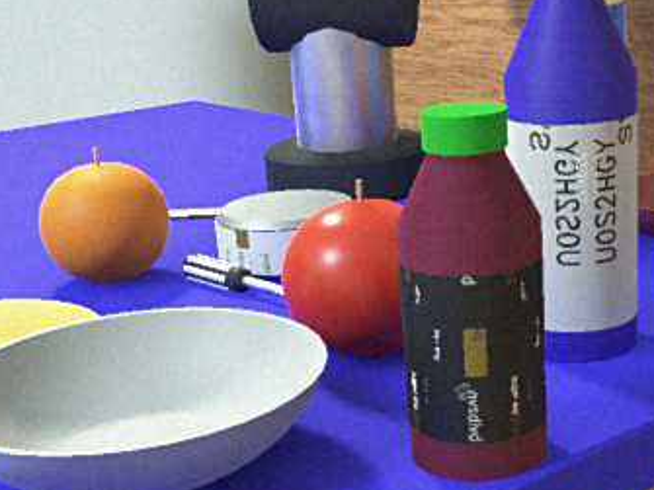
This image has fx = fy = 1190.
Q: Check whether point [305, 176] lies at a greater depth than the screwdriver at [225, 276]. Answer yes or no.
A: Yes
Q: Please tell me the depth of the bottle at [473, 301] as seen from the camera.
A: Roughly 40.2 cm
Q: Guess how far point [231, 455] is from the lens.
A: Roughly 40.4 cm
